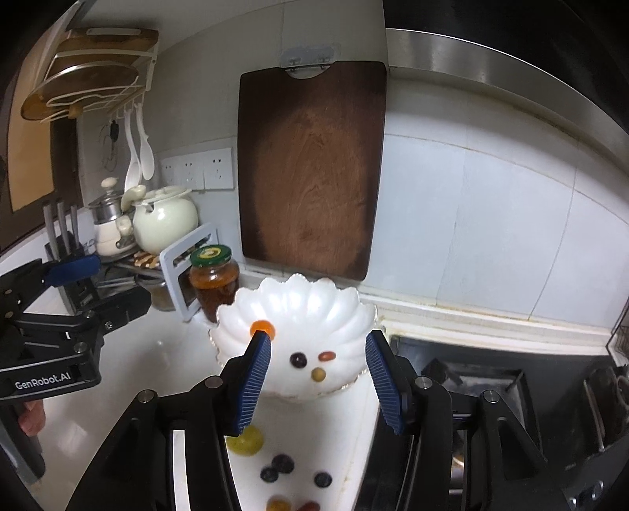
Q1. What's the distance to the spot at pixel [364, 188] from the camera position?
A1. Depth: 0.371m.

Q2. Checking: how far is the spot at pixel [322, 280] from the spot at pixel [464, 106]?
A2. Somewhere around 0.433m.

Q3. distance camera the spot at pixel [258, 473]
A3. I'd say 0.218m.

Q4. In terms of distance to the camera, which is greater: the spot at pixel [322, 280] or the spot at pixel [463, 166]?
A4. I'd go with the spot at pixel [322, 280].

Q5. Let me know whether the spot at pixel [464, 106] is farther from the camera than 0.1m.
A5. yes

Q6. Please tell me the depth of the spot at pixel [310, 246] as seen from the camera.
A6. It's roughly 0.452m from the lens.

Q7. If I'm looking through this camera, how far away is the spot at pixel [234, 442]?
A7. Around 0.225m.

